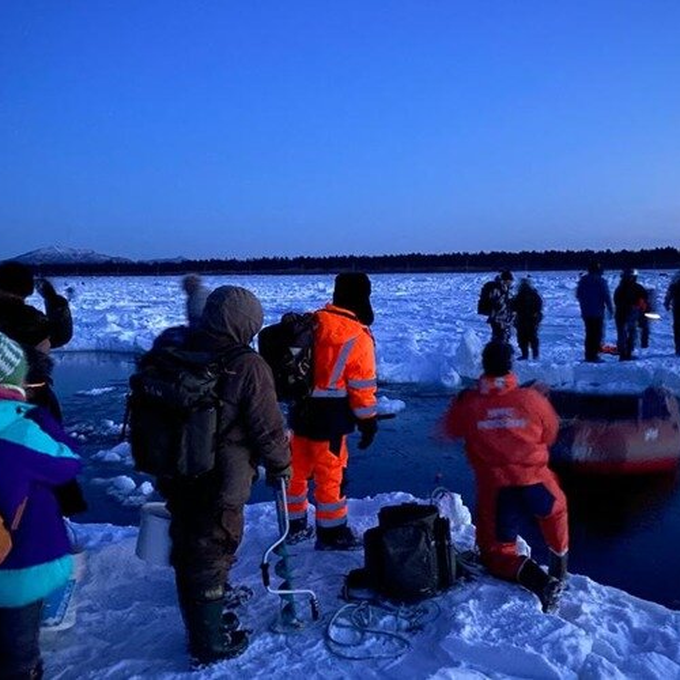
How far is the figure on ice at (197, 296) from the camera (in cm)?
510.2
